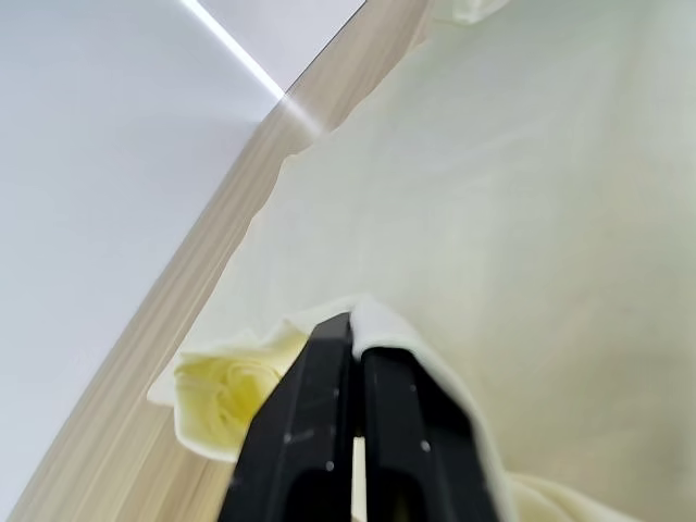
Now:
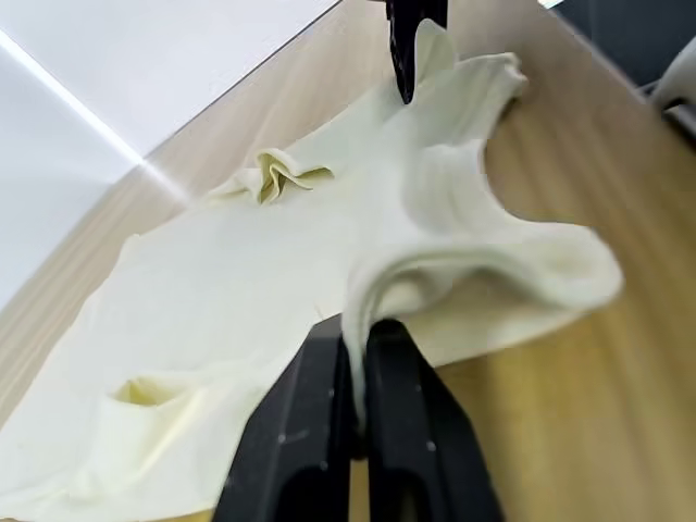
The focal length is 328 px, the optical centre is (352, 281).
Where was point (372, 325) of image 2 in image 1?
on the gripper
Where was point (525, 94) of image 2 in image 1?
out of view
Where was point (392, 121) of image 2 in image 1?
out of view
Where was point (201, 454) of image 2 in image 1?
hidden
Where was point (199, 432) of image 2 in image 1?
hidden
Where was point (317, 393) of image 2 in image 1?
on the gripper
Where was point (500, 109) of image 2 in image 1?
out of view
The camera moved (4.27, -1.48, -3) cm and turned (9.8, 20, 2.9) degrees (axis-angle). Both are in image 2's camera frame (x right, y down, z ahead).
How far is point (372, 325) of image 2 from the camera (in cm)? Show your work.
Same point in image 1: it moves with the camera, so can't triangulate
Estimated depth ≈ 7.7 cm
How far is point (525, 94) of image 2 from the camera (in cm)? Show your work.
Same point in image 1: out of view, so can't triangulate
Estimated depth ≈ 20.1 cm
